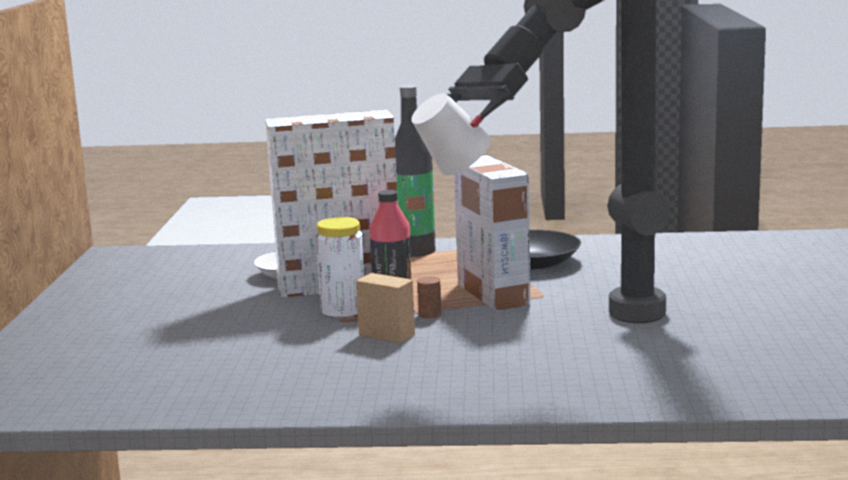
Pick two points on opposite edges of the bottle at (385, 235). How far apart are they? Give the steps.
Physical size ≈ 6.1 cm
Edge pixels: (370, 236), (409, 234)
Size in the image = sqrt((409 - 370)^2 + (236 - 234)^2) = 39 px
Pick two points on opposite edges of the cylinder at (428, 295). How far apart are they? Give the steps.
Physical size ≈ 6.5 cm
Edge pixels: (428, 276), (430, 318)
Size in the image = sqrt((430 - 428)^2 + (318 - 276)^2) = 42 px
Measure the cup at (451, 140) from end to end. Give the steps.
Physical size ≈ 10.5 cm
Edge pixels: (419, 107), (473, 162)
Size in the image = sqrt((473 - 419)^2 + (162 - 107)^2) = 77 px
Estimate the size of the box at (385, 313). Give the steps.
Physical size ≈ 9.5 cm
Edge pixels: (384, 275), (387, 340)
Size in the image = sqrt((387 - 384)^2 + (340 - 275)^2) = 65 px
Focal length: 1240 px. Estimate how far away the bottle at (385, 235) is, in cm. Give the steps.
Distance from the camera = focal length * physical size / size in the image = 1240 * 6.1 / 39 = 193.9 cm
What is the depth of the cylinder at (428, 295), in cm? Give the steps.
Distance from the camera = focal length * physical size / size in the image = 1240 * 6.5 / 42 = 191.9 cm
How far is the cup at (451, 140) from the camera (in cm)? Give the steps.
Distance from the camera = focal length * physical size / size in the image = 1240 * 10.5 / 77 = 169.1 cm
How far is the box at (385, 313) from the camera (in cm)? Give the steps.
Distance from the camera = focal length * physical size / size in the image = 1240 * 9.5 / 65 = 181.2 cm
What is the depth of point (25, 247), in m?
2.04
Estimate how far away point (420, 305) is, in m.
1.91
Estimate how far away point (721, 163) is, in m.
2.97
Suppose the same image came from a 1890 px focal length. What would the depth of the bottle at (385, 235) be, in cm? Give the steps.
Distance from the camera = focal length * physical size / size in the image = 1890 * 6.1 / 39 = 295.6 cm
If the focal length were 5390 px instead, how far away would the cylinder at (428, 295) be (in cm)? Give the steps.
Distance from the camera = focal length * physical size / size in the image = 5390 * 6.5 / 42 = 834.2 cm
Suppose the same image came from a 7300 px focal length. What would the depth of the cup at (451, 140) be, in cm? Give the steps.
Distance from the camera = focal length * physical size / size in the image = 7300 * 10.5 / 77 = 995.5 cm
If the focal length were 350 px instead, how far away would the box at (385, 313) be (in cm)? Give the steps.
Distance from the camera = focal length * physical size / size in the image = 350 * 9.5 / 65 = 51.2 cm
